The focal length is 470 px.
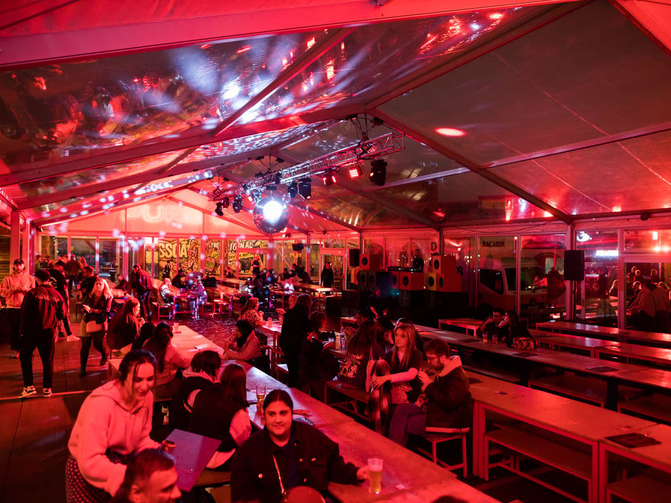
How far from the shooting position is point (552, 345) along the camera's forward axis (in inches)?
286

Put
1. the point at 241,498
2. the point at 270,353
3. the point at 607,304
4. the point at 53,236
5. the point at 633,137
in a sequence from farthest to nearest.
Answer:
the point at 53,236 > the point at 607,304 > the point at 270,353 > the point at 633,137 > the point at 241,498

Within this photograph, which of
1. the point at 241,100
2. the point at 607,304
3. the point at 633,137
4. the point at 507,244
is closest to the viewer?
the point at 241,100

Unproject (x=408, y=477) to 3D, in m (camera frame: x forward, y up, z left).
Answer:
(2.45, -1.18, -0.38)

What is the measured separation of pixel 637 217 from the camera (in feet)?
28.9

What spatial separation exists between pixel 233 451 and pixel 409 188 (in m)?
8.99

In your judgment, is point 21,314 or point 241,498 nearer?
point 241,498

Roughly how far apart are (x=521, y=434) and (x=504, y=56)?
3.99 metres

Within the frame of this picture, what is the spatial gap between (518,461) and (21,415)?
515cm

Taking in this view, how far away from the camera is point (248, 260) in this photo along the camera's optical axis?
22.2 metres

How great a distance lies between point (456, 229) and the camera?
12.9 meters

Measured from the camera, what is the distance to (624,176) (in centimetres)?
753

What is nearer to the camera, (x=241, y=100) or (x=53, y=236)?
(x=241, y=100)

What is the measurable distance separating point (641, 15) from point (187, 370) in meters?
5.26

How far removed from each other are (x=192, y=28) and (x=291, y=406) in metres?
1.98

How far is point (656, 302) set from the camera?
8692 millimetres

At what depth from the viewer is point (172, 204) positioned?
1970 centimetres

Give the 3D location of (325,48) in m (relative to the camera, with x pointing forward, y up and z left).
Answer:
(4.05, 1.75, 0.09)

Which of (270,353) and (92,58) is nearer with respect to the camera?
(92,58)

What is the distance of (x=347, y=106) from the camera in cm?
756

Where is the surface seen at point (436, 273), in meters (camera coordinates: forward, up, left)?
(12.27, -0.56, -2.63)

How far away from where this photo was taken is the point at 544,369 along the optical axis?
267 inches

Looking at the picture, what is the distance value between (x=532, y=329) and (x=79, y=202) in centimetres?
1063
